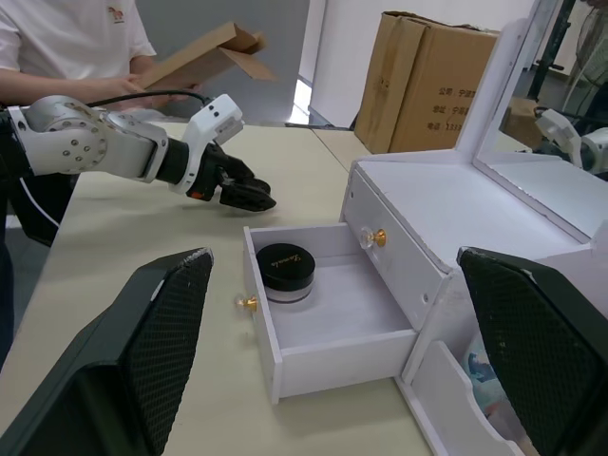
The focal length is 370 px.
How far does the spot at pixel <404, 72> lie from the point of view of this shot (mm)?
581 millimetres
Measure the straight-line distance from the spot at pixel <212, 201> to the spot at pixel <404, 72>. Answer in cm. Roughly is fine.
36 centimetres
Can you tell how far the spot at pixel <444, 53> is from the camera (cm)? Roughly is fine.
55 centimetres
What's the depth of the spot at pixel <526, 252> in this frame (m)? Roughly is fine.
0.24 metres
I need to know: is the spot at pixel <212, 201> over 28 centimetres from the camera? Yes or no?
Yes
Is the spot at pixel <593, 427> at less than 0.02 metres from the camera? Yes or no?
No
